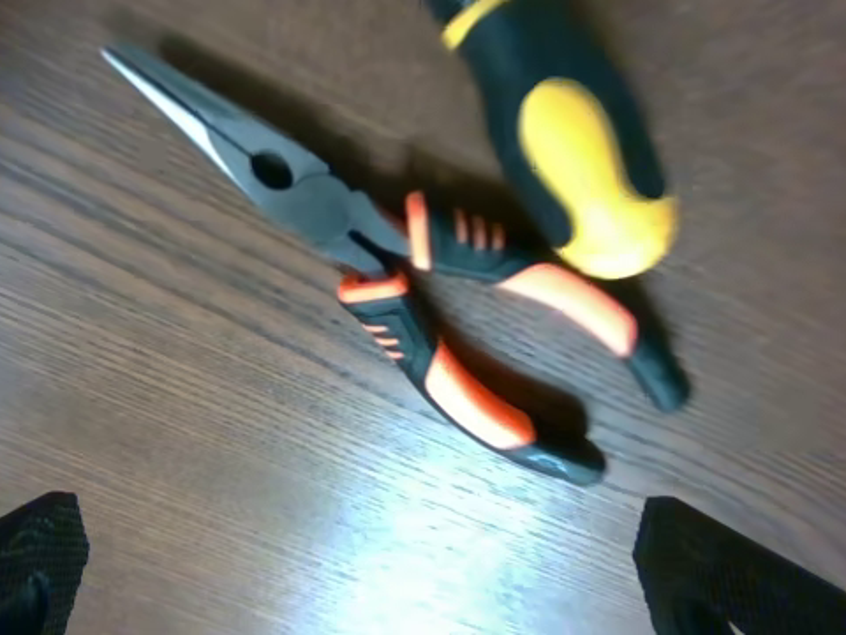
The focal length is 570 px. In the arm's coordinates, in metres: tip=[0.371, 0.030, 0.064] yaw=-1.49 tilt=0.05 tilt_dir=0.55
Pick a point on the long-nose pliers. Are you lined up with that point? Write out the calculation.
Long-nose pliers: pixel (374, 290)
Going straight down, the gripper lands at: (367, 340)
Gap right in the picture ≈ 0.002 m
Gap up in the picture ≈ 0.021 m
Picture right, in the arm's axes = (cos(yaw), sin(yaw)) = (cos(-1.49), sin(-1.49)) = (0.081, -0.997)
Picture up, in the arm's axes = (-sin(yaw), cos(yaw)) = (0.997, 0.081)
Move = gap right * picture right + gap up * picture up = 0.002 * (0.081, -0.997) + 0.021 * (0.997, 0.081) = (0.021, 0.000) m
Target = tip + move = (0.371, 0.030) + (0.021, 0.000) = (0.392, 0.030) m
Length of the move = sqrt(0.021^2 + 0.000^2) = 0.021 m
Lined up (within 0.02 m)? 0.021 >= 0.02, so no
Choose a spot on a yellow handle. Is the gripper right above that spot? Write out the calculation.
Yellow handle: pixel (575, 159)
Going straight down, the gripper lands at: (367, 340)
Gap right in the picture ≈ 0.042 m
Gap up in the picture ≈ 0.055 m
Picture right, in the arm's axes = (cos(yaw), sin(yaw)) = (cos(-1.49), sin(-1.49)) = (0.081, -0.997)
Picture up, in the arm's axes = (-sin(yaw), cos(yaw)) = (0.997, 0.081)
Move = gap right * picture right + gap up * picture up = 0.042 * (0.081, -0.997) + 0.055 * (0.997, 0.081) = (0.058, -0.037) m
Target = tip + move = (0.371, 0.030) + (0.058, -0.037) = (0.429, -0.007) m
Length of the move = sqrt(0.058^2 + (-0.037)^2) = 0.069 m
Lined up (within 0.02 m)? 0.069 >= 0.02, so no
